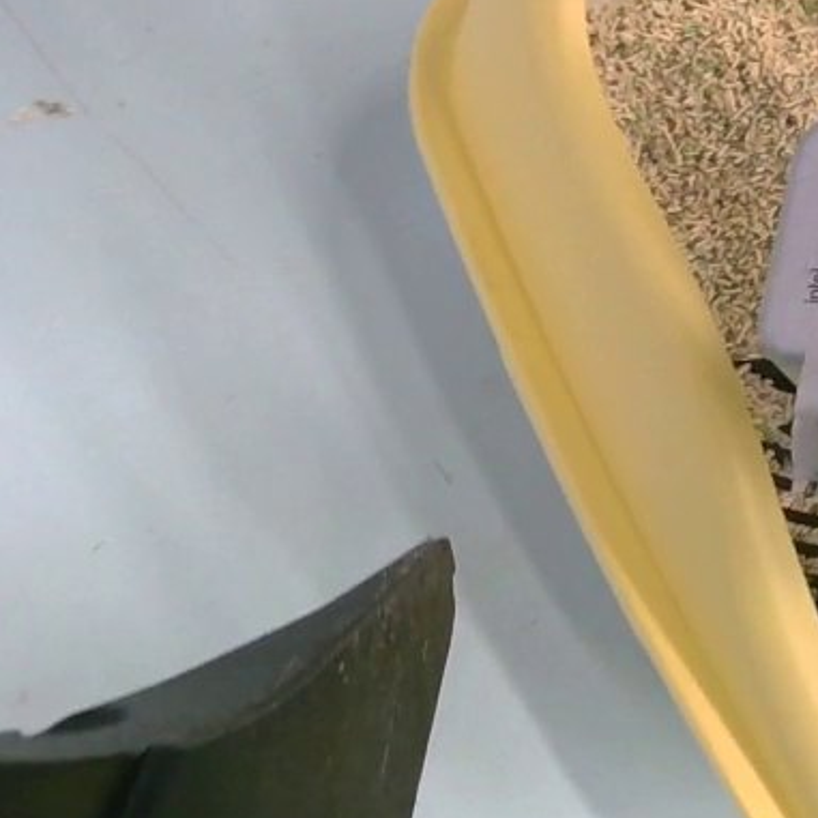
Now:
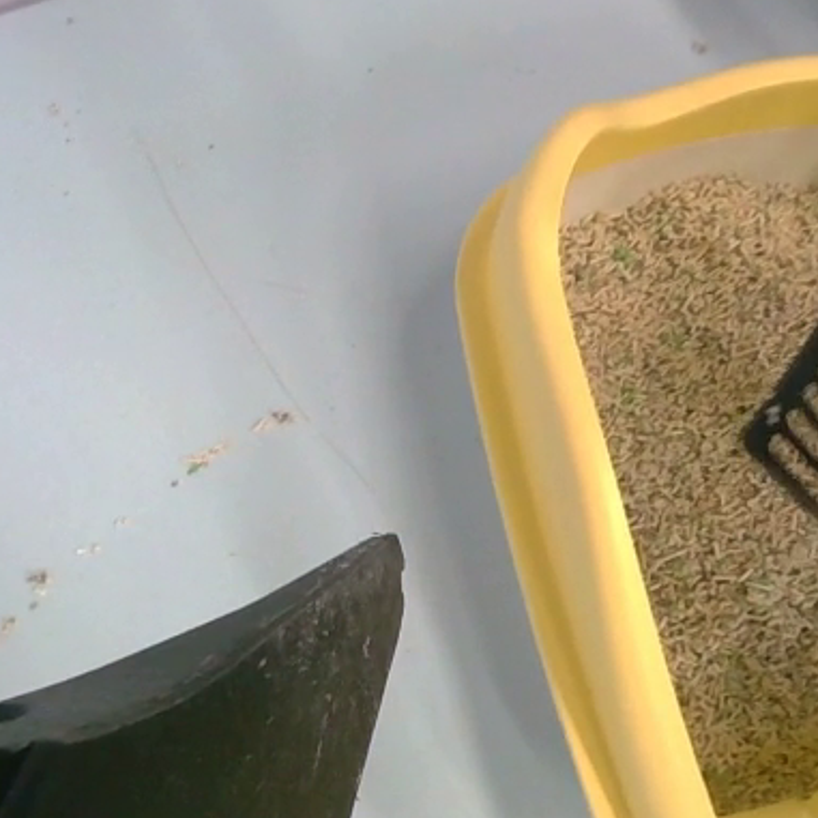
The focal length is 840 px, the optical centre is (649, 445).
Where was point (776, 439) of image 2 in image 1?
moved
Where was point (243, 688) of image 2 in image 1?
on the gripper
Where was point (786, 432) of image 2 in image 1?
moved
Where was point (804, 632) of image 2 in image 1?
hidden
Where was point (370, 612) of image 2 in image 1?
on the gripper
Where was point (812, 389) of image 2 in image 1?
moved
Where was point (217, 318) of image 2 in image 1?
out of view
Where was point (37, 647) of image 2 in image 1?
out of view
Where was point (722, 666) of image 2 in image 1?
hidden
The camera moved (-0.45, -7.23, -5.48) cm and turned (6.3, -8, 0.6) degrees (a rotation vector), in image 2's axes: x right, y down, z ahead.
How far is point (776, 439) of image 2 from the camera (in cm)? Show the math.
In image 1: it moved, so can't triangulate
Depth by eye ≈ 29.1 cm
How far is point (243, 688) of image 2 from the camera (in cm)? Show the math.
In image 1: it moves with the camera, so can't triangulate
Depth by eye ≈ 9.1 cm
